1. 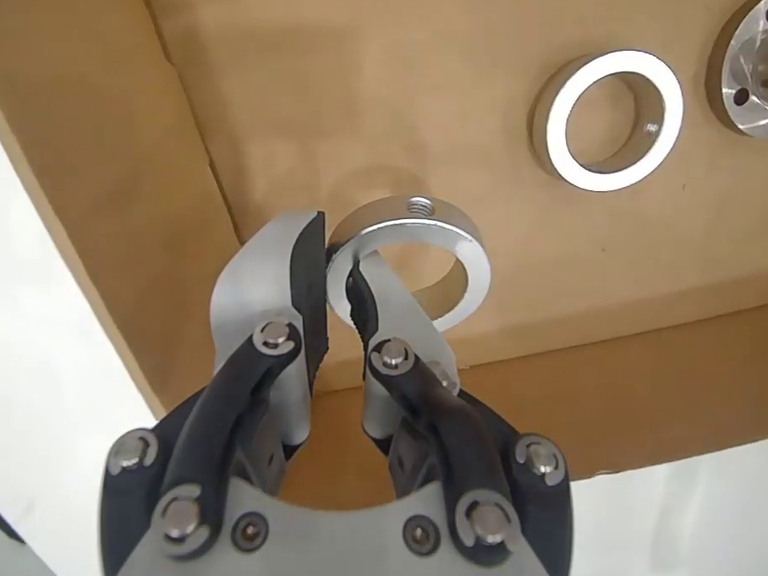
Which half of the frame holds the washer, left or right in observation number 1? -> right
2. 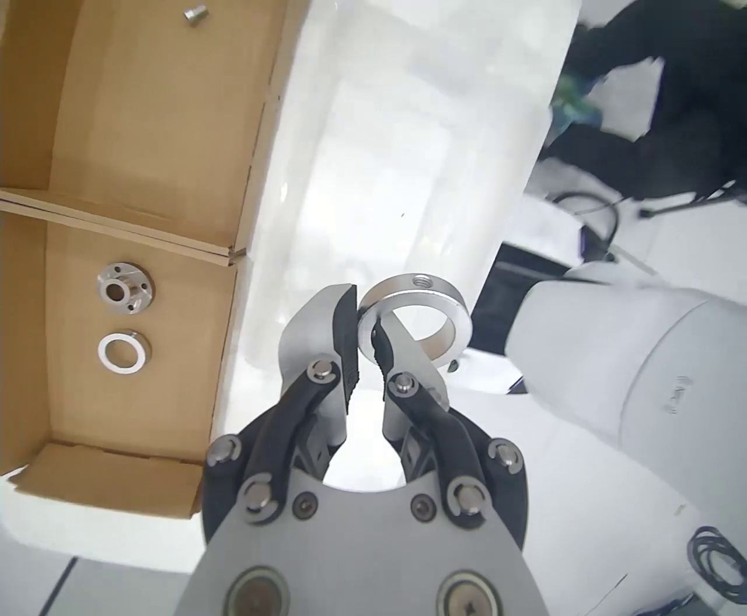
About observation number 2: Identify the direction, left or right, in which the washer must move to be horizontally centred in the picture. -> right
